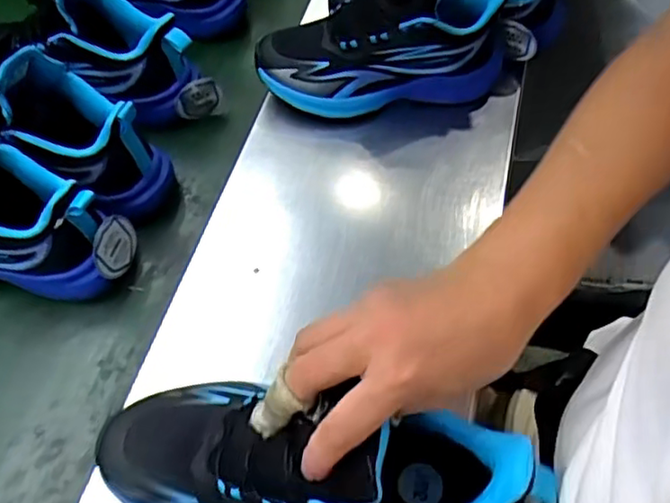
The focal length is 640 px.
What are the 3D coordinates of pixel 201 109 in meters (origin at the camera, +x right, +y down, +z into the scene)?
(-0.129, -0.138, 0.604)

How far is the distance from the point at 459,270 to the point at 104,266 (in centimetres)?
29.1

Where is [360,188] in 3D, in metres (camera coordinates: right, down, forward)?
(0.022, -0.056, 0.556)

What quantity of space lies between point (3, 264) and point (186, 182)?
0.554ft

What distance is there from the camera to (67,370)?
1.609 feet

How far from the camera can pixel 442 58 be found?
0.54m

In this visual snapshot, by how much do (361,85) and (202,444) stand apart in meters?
0.33

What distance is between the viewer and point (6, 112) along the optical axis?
0.47 meters

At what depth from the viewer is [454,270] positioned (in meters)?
0.33

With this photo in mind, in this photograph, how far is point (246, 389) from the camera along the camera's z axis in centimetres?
41.7

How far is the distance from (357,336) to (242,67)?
43.1 centimetres

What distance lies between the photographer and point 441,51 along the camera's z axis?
21.13 inches

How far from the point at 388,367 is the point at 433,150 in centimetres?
31.8

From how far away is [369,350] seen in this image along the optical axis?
0.996 ft

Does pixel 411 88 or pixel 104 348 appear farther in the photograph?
pixel 411 88

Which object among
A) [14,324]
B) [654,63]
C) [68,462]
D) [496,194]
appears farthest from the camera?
[496,194]

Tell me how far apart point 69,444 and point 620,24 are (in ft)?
3.25

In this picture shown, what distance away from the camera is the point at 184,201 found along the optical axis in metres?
0.57

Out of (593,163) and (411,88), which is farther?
(411,88)

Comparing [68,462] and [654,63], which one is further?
[68,462]

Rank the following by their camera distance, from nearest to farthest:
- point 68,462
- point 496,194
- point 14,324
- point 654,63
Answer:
1. point 654,63
2. point 68,462
3. point 14,324
4. point 496,194

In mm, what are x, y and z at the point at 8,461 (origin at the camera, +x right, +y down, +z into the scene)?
(-229, 145, 457)

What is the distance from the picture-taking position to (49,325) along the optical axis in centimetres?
50.7
